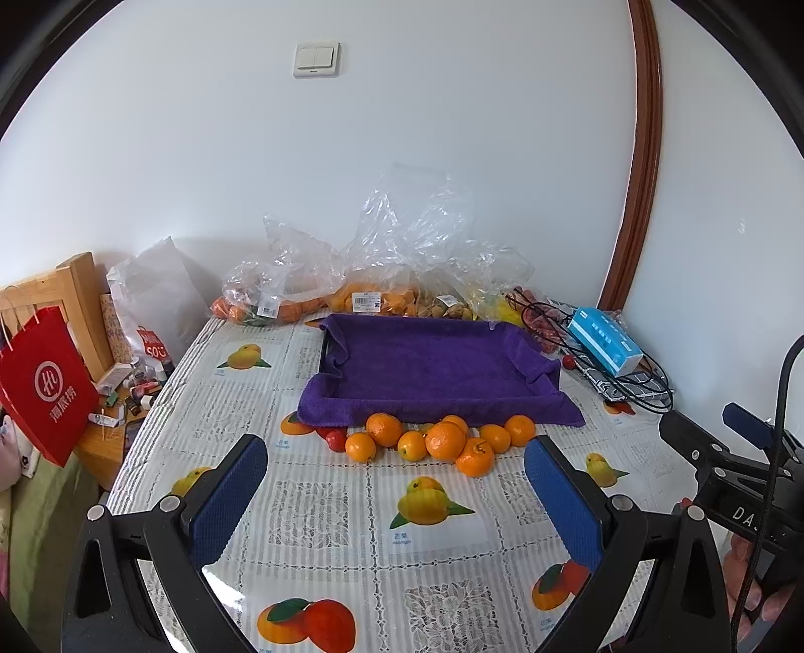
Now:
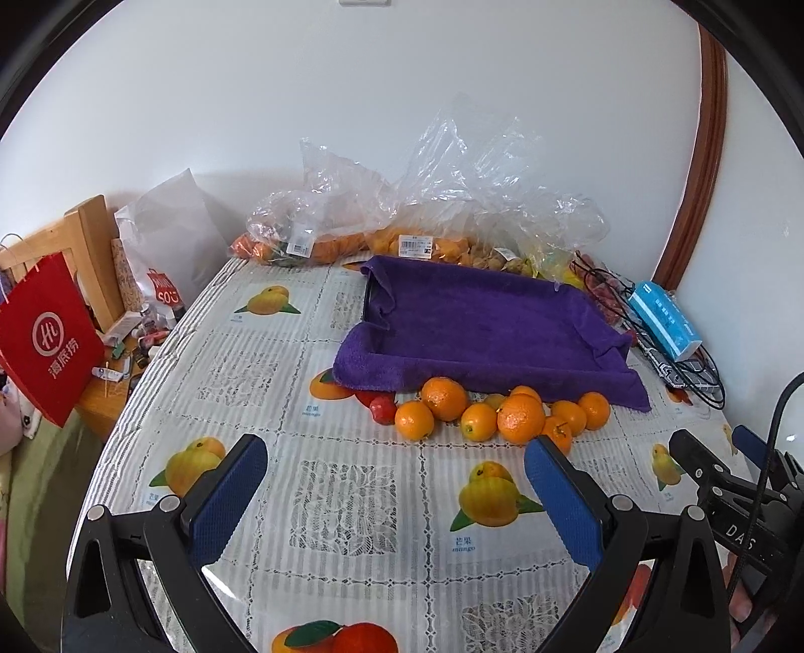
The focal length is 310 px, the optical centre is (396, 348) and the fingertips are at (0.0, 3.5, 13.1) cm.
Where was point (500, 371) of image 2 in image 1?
[434, 404]
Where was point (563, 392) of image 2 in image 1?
[492, 417]
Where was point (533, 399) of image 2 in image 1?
[454, 425]
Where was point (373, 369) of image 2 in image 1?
[328, 410]
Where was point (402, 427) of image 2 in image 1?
[351, 453]
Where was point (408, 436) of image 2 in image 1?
[357, 460]
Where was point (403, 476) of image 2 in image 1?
[353, 490]
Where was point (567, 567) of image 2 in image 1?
[496, 558]
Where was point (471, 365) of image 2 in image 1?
[410, 401]
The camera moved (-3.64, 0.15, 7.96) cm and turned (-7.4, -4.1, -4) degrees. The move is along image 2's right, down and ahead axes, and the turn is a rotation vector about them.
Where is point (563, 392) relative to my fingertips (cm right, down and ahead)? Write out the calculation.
In image 1: (492, 417)
Lens distortion: too large to triangulate
Estimated depth ≈ 29.7 cm
Right of the camera ≈ 18.0 cm
Down from the camera ≈ 4.7 cm
From the fingertips = (right, down, depth) − fingertips = (18.0, 4.7, 29.7) − (0.0, 3.5, 13.1) = (18.0, 1.2, 16.6) cm
Between the fingers? no
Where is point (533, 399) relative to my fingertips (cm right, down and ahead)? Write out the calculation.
In image 1: (454, 425)
Lens distortion: too large to triangulate
Estimated depth ≈ 24.3 cm
Right of the camera ≈ 11.6 cm
Down from the camera ≈ 4.3 cm
From the fingertips = (right, down, depth) − fingertips = (11.6, 4.3, 24.3) − (0.0, 3.5, 13.1) = (11.6, 0.8, 11.2) cm
Between the fingers? no
